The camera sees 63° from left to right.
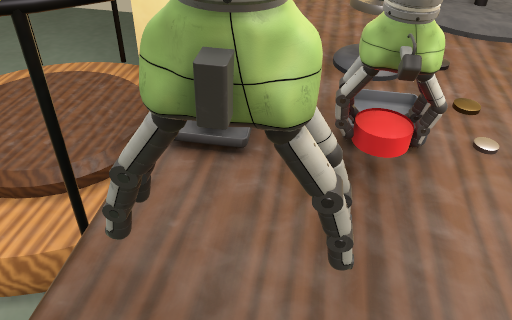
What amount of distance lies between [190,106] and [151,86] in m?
0.02

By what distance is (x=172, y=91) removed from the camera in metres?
0.20

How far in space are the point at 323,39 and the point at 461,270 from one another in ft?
2.17

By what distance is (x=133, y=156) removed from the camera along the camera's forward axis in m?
0.23

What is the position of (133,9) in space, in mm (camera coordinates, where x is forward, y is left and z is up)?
(1995, 582, 715)

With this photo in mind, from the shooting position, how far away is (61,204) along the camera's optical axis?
1418mm

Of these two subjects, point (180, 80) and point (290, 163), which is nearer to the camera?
point (180, 80)

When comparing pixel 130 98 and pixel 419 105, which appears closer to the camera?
pixel 419 105

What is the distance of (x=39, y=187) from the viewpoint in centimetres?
141.9

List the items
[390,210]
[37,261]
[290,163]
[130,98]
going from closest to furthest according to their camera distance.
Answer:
[290,163] → [390,210] → [37,261] → [130,98]

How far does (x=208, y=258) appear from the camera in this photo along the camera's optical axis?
0.46 m

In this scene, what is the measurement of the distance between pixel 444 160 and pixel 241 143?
30.1 cm

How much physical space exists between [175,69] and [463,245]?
0.43 meters

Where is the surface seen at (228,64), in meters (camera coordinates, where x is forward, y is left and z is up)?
(0.171, 0.011, 0.039)

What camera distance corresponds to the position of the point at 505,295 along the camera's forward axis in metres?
0.44

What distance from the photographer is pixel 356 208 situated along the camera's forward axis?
1.747ft

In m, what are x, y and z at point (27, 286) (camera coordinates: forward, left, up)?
(1.266, 0.689, -0.381)

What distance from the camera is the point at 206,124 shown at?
0.610 feet

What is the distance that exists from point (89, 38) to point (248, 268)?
2857 millimetres

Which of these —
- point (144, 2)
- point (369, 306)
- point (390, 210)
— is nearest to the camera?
point (369, 306)

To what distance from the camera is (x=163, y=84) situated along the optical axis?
7.83 inches

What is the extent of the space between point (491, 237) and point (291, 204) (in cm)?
24.1

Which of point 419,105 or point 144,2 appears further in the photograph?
point 144,2
